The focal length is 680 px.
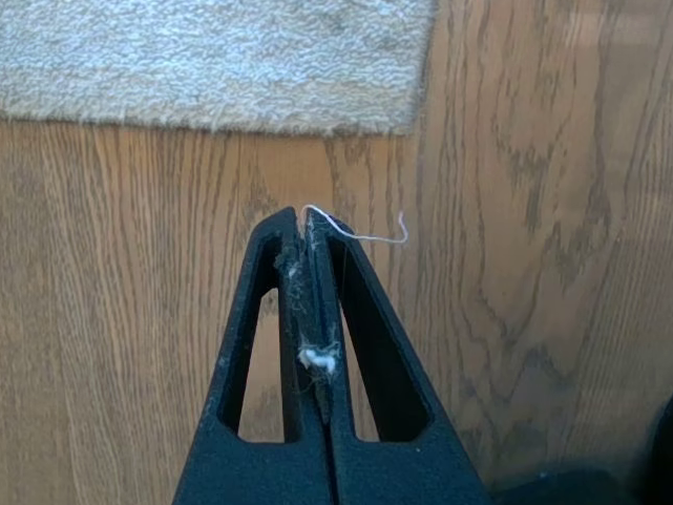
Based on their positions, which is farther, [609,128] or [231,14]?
[609,128]

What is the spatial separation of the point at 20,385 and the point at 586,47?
456 millimetres

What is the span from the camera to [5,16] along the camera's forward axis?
37.6 centimetres

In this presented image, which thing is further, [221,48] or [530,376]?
[530,376]

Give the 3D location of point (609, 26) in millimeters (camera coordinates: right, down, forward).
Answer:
(157, -132, 426)

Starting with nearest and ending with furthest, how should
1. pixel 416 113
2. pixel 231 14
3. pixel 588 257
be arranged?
pixel 231 14 < pixel 416 113 < pixel 588 257

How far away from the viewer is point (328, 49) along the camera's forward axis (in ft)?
1.30

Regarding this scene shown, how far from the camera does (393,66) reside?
40.8cm

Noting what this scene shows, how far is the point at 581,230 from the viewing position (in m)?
0.48

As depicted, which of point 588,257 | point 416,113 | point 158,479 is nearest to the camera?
point 416,113

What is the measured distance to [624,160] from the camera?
463 millimetres

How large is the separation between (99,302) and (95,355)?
0.152 ft

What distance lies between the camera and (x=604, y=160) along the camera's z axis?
1.518 feet

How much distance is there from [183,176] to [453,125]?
0.575 ft

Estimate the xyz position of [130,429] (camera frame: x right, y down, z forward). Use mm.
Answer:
(-165, 142, 522)

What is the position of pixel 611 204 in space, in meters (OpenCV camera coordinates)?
(0.178, -0.031, 0.476)

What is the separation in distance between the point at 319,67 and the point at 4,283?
0.877 feet

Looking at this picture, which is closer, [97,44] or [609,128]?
[97,44]

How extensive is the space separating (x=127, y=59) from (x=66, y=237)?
135mm

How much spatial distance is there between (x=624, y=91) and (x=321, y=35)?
0.19 meters

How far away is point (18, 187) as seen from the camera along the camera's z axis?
0.43 metres

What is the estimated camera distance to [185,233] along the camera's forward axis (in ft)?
1.50

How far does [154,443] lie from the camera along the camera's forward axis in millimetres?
529
